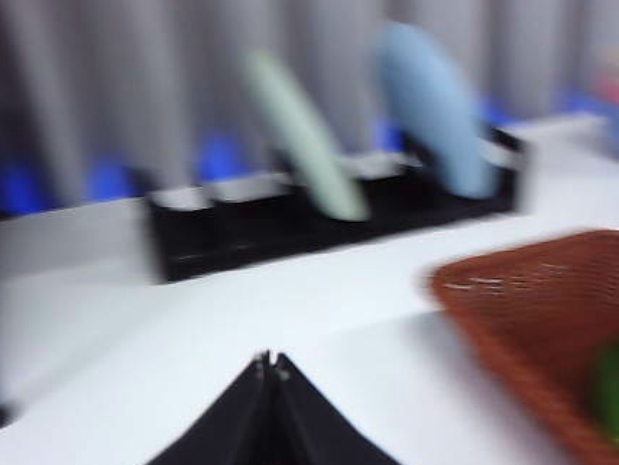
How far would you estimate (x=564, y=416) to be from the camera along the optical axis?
1.165ft

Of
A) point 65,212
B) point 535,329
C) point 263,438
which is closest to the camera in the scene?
point 263,438

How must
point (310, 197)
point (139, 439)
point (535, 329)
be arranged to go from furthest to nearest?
1. point (310, 197)
2. point (535, 329)
3. point (139, 439)

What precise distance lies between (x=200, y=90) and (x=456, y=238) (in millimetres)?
349

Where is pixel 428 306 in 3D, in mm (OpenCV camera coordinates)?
(103, 64, 573)

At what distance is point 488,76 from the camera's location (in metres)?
0.949

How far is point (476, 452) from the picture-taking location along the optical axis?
1.408 ft

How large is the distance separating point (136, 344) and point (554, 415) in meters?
0.327

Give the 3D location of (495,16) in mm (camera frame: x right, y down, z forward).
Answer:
(250, -292, 914)

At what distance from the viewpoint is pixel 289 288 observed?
1.974 feet

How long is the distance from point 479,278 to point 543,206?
262 millimetres

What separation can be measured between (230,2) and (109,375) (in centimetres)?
45.7

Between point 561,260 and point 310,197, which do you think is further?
point 310,197

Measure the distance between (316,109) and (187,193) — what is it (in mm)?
199

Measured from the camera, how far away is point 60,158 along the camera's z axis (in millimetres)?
757

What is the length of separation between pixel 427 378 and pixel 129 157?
1.531 ft

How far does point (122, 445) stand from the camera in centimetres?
44.0

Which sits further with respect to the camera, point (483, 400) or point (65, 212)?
point (65, 212)

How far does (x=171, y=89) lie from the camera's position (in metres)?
0.768

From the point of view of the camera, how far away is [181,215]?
27.29 inches

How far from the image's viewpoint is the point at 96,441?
17.51 inches

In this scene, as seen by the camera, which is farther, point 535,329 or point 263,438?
point 535,329

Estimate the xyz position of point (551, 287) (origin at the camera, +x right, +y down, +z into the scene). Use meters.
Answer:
(0.190, 0.043, 0.530)
